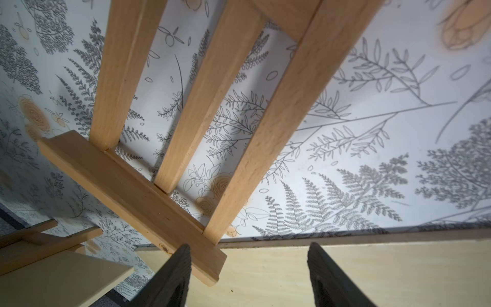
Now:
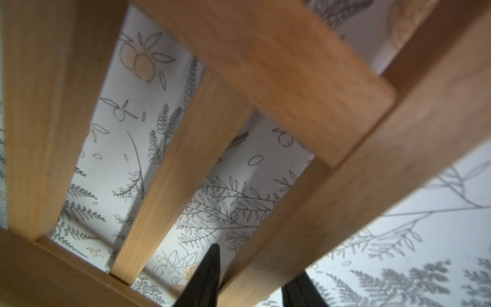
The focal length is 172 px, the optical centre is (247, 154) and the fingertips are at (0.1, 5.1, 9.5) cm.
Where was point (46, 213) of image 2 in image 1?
[116, 120]
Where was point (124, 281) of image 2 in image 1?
[163, 190]
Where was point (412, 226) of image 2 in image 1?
[382, 125]
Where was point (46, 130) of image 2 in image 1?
[130, 41]
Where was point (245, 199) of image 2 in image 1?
[261, 111]
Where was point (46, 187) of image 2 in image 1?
[121, 93]
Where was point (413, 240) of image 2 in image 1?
[383, 137]
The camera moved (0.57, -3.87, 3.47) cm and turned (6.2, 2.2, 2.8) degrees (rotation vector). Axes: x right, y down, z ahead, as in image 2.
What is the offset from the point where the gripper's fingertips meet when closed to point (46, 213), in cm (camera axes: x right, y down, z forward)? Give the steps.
Match in image 1: (116, 120)
Lens distortion: small, but non-square pixels can throw off triangulation
Estimated depth ~ 12.1 cm
Right of the camera ~ -14.2 cm
Down from the camera ~ 3.8 cm
Offset = (right, down, depth) - fingertips = (-14.2, 3.8, 12.1) - (0.1, 5.1, 9.5) = (-14.3, -1.3, 2.6) cm
Would the fingertips close on that exact spot? no
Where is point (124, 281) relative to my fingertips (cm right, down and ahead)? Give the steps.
Match in image 1: (163, 190)
Lens distortion: small, but non-square pixels can throw off triangulation
Estimated depth ~ 13.7 cm
Right of the camera ~ -9.9 cm
Down from the camera ~ 9.4 cm
Offset = (right, down, depth) - fingertips = (-9.9, 9.4, 13.7) - (0.1, 5.1, 9.5) = (-10.0, 4.3, 4.2) cm
Would the fingertips close on that exact spot? no
